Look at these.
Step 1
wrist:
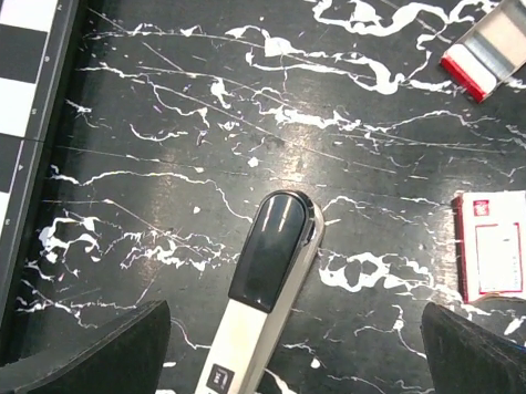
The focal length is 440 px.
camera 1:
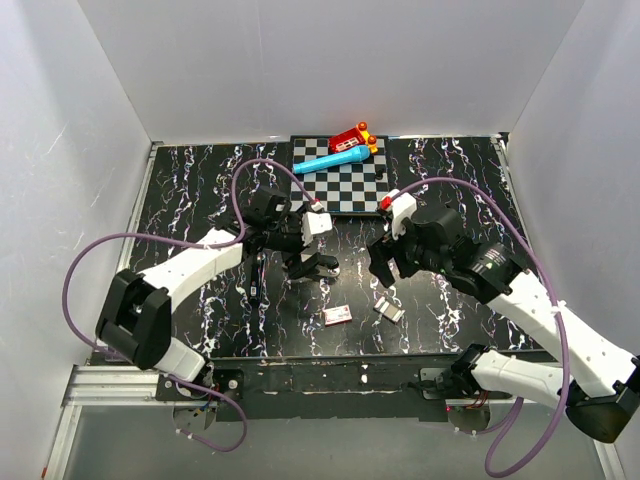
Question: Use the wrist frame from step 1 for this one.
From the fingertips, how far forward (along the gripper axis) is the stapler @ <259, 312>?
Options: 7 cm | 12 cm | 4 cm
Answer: 4 cm

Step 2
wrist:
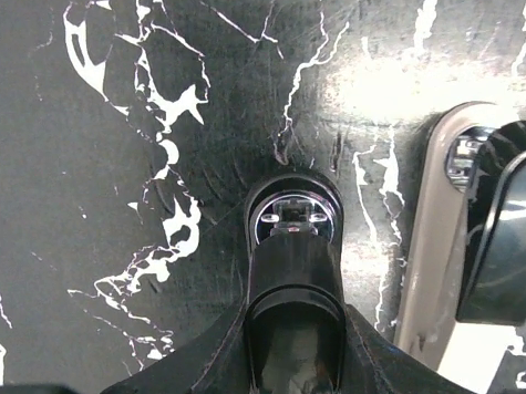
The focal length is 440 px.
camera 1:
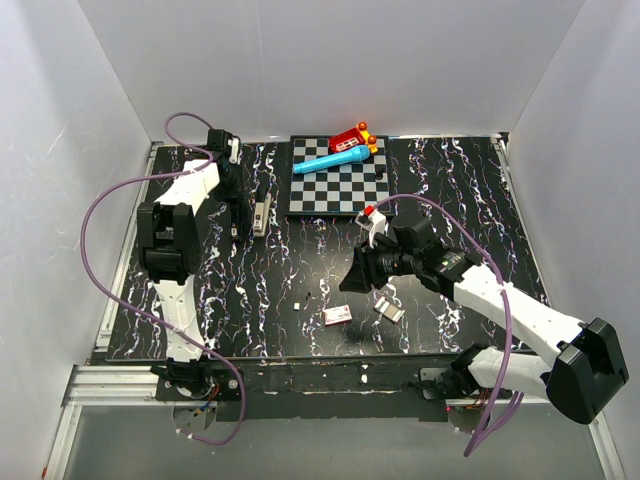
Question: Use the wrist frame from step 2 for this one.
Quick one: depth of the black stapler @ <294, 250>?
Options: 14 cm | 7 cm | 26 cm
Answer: 14 cm

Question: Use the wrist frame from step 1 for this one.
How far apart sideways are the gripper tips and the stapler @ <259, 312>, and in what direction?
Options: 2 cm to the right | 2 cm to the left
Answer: 2 cm to the left

